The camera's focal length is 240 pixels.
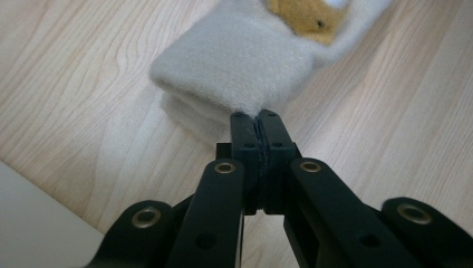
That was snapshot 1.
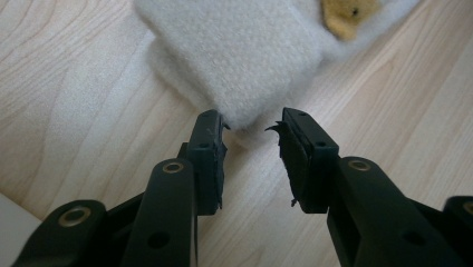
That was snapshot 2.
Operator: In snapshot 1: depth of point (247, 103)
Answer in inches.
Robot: 4.5 inches
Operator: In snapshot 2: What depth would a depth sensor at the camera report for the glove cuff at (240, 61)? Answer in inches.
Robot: 4.6 inches
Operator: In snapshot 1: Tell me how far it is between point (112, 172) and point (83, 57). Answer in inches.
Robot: 3.5 inches
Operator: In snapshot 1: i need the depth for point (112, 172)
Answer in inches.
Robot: 6.3 inches
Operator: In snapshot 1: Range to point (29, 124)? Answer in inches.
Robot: 6.5 inches
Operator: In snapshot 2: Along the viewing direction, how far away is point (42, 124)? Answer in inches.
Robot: 4.5 inches
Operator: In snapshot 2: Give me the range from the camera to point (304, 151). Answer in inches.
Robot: 3.1 inches
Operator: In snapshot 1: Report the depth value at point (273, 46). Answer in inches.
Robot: 5.8 inches
